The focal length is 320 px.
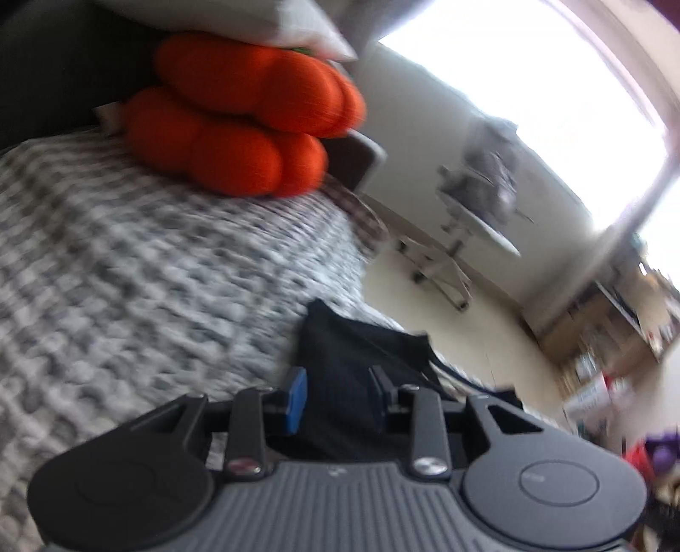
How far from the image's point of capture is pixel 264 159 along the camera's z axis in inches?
14.99

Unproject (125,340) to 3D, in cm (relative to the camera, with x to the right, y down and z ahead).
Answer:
(-14.4, 2.7, 18.2)

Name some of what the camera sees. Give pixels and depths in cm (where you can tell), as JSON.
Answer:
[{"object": "orange lumpy cushion", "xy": [242, 127], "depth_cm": 36.3}, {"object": "pale pillow", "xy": [238, 21]}]

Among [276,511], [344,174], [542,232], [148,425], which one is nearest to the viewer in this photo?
[276,511]

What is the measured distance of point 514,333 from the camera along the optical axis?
1.925 m

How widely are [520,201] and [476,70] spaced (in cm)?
96.7

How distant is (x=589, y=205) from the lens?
178.5cm

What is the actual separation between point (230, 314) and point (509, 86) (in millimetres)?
2301

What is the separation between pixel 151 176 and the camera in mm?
335

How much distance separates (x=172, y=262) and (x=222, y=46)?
288 millimetres

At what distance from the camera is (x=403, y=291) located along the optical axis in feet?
4.709

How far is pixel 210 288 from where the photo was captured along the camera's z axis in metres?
0.260

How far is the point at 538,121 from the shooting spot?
160.4 cm

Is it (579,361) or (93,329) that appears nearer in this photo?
(93,329)

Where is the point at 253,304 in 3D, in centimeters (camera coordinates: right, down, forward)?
(-7.3, 0.4, 27.3)

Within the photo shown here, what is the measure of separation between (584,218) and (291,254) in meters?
2.477

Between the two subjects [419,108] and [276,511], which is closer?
[276,511]

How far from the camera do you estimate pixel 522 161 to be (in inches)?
69.20
